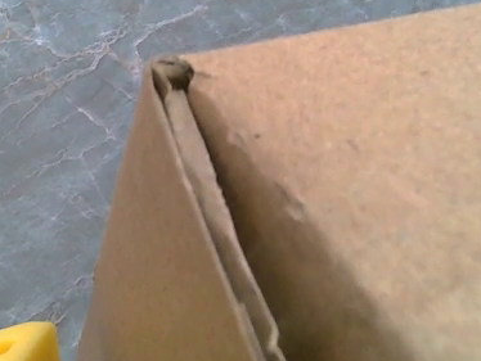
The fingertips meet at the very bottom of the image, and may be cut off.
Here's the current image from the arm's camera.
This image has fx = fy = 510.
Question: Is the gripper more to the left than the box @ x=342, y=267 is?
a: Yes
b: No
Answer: a: Yes

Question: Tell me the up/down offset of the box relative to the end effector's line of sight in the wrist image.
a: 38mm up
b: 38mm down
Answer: a: 38mm up

